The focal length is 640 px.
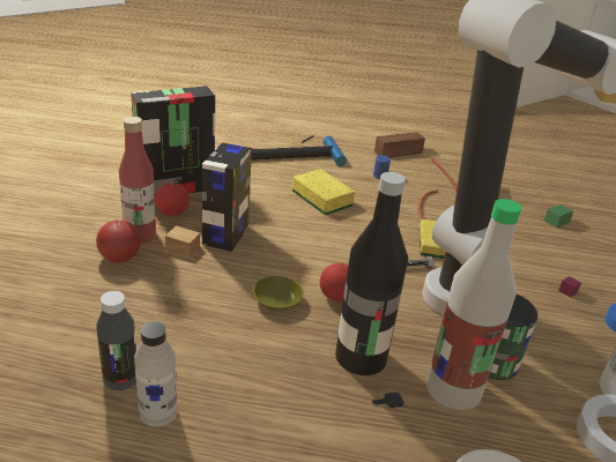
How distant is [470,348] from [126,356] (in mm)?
446

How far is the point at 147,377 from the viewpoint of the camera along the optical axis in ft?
2.498

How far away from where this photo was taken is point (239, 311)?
3.334ft

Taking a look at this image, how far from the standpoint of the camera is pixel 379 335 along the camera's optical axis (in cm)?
88.6

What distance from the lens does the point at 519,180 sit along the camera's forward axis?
1485mm

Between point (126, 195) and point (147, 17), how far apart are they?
1553mm

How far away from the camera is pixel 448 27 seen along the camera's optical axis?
8.435 ft

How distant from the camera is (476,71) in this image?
0.856 meters

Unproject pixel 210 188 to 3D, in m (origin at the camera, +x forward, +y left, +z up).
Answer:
(1.093, 0.168, 0.073)

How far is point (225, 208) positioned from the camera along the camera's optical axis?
1106 millimetres

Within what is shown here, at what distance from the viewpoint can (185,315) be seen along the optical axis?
994mm

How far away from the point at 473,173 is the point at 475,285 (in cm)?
20.3

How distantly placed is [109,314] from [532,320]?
0.563m

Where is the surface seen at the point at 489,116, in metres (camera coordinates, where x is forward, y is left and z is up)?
(0.870, -0.239, 0.153)

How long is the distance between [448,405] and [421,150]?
2.632 ft

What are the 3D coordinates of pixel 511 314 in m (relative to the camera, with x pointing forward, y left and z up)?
(0.896, -0.275, -0.114)

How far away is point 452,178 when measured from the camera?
1469 mm
